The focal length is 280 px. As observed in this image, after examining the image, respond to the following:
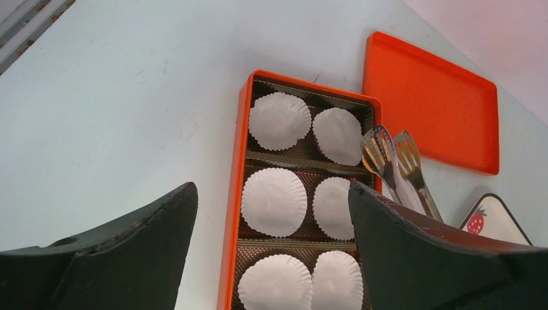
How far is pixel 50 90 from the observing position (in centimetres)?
31.5

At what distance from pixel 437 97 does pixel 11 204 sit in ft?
2.151

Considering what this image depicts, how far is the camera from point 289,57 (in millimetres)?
432

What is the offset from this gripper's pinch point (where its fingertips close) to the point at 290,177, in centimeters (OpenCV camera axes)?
(2.2, 1.1, 23.3)

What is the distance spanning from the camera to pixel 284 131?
0.383 m

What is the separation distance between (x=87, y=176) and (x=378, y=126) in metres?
0.359

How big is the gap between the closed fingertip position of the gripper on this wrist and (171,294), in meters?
0.067

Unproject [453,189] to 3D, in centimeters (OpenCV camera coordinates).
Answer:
(32.8, 6.1, 50.5)

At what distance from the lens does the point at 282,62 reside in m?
0.426

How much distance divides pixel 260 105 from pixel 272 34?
133 mm

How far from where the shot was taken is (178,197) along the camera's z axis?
0.398ft

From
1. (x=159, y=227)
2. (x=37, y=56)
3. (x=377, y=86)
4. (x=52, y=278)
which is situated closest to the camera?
(x=52, y=278)

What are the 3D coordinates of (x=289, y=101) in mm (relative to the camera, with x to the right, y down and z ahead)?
(20, -77, 392)

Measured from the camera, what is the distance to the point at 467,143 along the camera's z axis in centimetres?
53.6

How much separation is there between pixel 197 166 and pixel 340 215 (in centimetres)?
21.2

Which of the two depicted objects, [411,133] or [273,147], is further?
[411,133]

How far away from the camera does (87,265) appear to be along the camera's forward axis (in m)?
0.062

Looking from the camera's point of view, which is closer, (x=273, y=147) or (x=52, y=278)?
(x=52, y=278)

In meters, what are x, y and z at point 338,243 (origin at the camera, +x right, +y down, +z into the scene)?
(0.086, 0.118, 0.374)

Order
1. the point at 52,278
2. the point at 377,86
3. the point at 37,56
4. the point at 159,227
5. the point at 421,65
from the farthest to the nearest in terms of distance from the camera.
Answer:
1. the point at 421,65
2. the point at 377,86
3. the point at 37,56
4. the point at 159,227
5. the point at 52,278

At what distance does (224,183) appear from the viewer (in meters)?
0.366

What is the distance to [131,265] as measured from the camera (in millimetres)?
81

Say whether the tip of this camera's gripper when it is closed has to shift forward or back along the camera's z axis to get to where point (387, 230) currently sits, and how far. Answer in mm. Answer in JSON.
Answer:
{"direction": "back", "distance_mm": 51}

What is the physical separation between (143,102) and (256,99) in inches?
5.72

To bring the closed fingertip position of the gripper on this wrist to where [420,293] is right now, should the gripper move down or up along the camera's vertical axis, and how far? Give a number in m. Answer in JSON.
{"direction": "down", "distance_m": 0.021}

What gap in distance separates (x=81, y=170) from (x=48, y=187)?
35 millimetres

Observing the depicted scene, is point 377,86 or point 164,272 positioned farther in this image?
point 377,86
